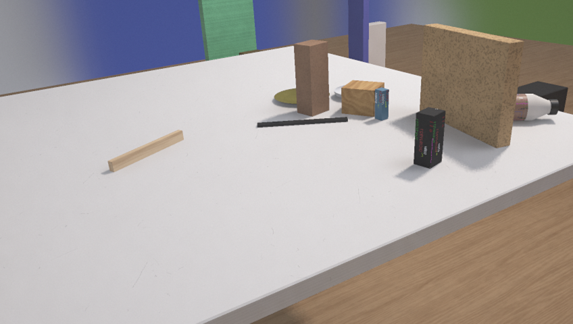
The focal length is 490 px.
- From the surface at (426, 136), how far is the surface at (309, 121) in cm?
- 29.9 cm.
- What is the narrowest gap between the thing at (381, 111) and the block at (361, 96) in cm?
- 0.9 cm.
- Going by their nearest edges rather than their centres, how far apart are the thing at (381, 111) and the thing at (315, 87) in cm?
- 11.4 cm.
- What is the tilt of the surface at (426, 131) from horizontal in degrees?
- 90°.
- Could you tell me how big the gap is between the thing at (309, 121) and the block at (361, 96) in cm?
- 3.1 cm.
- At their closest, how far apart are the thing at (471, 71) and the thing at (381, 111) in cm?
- 8.1 cm.
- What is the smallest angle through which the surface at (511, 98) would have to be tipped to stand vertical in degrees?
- 0°.
